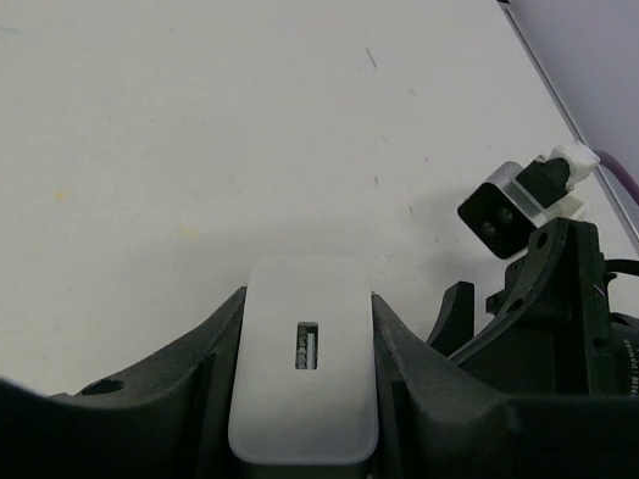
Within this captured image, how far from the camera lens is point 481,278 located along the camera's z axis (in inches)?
14.64

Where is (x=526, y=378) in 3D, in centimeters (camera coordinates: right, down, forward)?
(7.3, 4.9, 16.4)

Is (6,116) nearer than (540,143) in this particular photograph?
Yes

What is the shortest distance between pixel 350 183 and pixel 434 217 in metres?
0.076

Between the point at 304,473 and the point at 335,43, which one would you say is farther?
the point at 335,43

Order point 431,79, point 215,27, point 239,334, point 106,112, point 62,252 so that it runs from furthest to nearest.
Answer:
point 431,79 → point 215,27 → point 106,112 → point 62,252 → point 239,334

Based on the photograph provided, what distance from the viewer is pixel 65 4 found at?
328 millimetres

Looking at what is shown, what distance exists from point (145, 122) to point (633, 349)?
11.67 inches

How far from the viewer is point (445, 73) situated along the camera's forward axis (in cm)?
48.0

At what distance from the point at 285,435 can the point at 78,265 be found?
0.668ft

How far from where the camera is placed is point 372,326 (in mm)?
115

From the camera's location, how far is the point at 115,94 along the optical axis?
12.31 inches

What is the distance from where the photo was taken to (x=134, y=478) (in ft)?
0.190

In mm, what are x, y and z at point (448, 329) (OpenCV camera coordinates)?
(68, 48, 249)

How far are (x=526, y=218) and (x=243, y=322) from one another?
183 mm

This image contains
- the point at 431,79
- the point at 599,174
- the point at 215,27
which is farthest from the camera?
the point at 599,174

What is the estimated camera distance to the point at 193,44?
35.9 centimetres

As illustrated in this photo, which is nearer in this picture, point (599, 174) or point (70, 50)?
point (70, 50)

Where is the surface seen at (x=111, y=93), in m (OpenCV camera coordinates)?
(-0.134, -0.095, 0.312)

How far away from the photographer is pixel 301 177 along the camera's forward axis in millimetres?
345

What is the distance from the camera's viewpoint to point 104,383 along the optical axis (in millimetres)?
78

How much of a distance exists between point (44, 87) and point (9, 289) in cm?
13.2

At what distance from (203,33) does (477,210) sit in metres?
0.249
